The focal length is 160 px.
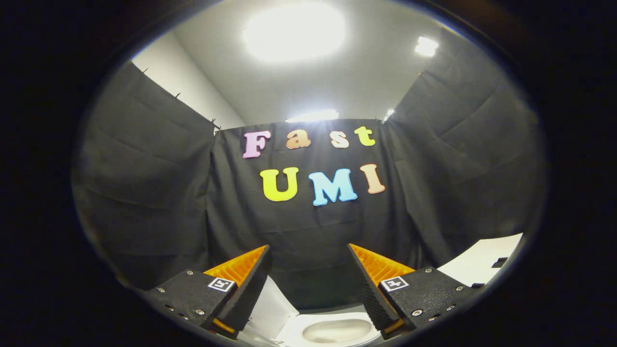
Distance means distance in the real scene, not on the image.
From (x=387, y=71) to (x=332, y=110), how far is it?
156.6 cm

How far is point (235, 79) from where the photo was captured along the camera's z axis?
2.153 m

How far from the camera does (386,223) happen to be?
107.0cm

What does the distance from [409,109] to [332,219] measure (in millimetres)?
1260

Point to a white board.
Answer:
(481, 262)

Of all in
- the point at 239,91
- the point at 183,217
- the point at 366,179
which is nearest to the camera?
the point at 183,217

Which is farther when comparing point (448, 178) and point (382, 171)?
point (382, 171)

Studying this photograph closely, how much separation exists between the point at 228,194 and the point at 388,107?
3.491m

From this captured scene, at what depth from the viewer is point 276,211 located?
1.125 meters

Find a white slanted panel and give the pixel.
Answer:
(270, 303)

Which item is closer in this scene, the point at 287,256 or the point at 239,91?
the point at 287,256

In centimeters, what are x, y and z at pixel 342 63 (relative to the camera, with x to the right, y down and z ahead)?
(50.5, -227.7, 194.8)

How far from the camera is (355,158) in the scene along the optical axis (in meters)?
1.370

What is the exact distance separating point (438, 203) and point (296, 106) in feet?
10.514

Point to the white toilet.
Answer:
(337, 331)

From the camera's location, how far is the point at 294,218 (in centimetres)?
110.0

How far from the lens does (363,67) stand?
1.968 meters

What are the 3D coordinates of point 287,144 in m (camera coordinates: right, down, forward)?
(-0.249, -0.387, 1.470)

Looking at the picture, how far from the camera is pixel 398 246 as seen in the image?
980 mm

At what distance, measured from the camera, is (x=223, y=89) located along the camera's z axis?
2.321 metres
